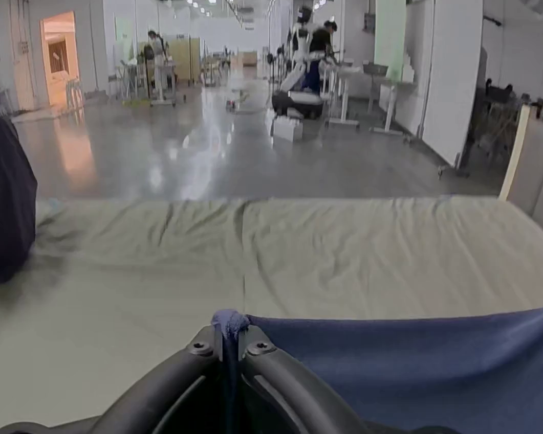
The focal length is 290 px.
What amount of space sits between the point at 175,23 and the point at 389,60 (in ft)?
17.044

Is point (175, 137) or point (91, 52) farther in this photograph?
point (91, 52)

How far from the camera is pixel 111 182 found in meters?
2.118

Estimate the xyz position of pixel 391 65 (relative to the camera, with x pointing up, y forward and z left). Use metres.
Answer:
(1.945, 3.313, -1.639)

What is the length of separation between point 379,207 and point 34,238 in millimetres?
1045

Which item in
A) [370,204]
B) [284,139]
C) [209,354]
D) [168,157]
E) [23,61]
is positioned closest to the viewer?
[209,354]

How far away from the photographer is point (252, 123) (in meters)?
3.630

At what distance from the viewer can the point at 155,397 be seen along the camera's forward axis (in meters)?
0.062

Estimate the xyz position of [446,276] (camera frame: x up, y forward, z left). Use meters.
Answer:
(-0.146, 0.630, -0.429)

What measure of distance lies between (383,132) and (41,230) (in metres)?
3.784

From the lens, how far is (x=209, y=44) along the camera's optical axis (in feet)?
19.291

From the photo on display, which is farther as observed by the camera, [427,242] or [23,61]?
[23,61]

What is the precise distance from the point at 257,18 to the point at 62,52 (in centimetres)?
479.0

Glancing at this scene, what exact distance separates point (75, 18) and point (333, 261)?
746.5 centimetres

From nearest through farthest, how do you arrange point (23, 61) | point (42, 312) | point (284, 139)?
point (42, 312), point (284, 139), point (23, 61)

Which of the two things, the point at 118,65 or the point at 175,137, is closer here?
the point at 175,137

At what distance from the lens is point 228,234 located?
734mm

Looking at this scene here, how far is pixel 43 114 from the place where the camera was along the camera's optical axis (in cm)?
454.4

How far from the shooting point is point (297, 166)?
2478 millimetres

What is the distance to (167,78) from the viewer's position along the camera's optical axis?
528.1 cm

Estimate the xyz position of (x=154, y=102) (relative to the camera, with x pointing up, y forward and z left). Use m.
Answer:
(2.066, 4.661, 2.066)

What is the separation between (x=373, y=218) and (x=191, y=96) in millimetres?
5374

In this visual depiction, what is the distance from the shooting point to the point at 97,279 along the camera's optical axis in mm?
554
